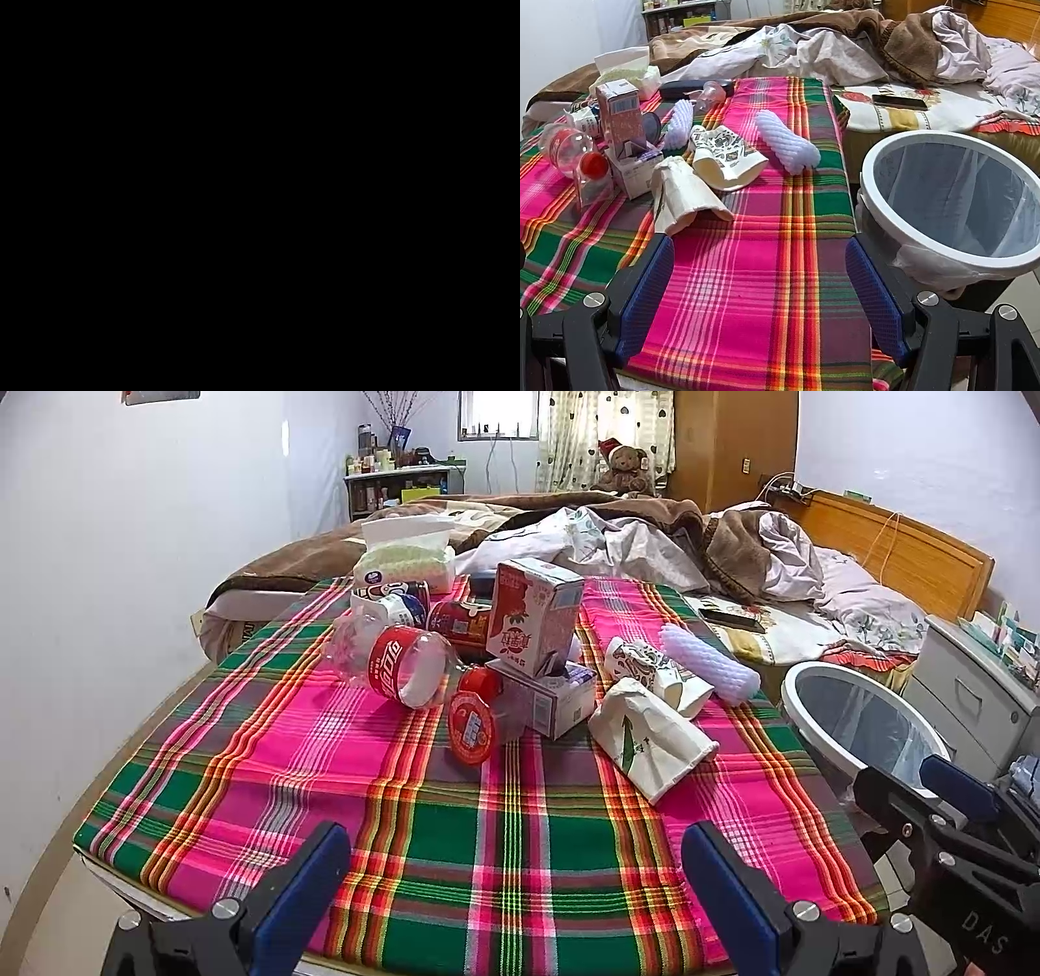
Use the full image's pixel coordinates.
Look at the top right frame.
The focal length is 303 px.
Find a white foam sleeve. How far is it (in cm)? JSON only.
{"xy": [789, 142], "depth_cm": 31.3}
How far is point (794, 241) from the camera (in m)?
0.235
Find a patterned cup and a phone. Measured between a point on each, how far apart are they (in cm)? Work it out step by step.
Patterned cup: pixel (727, 156), depth ≈ 32.7 cm
Phone: pixel (901, 103), depth ≈ 75.6 cm
Offset in the image plane ≈ 46.2 cm
Depth offset = 75.6 - 32.7 = 42.9 cm
Distance = √(offset in the image plane² + depth offset²) = √(46.2² + 42.9²) = 63.0 cm
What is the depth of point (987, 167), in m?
0.324
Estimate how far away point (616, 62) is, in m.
0.561
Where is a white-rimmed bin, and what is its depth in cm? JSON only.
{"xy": [960, 201], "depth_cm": 36.4}
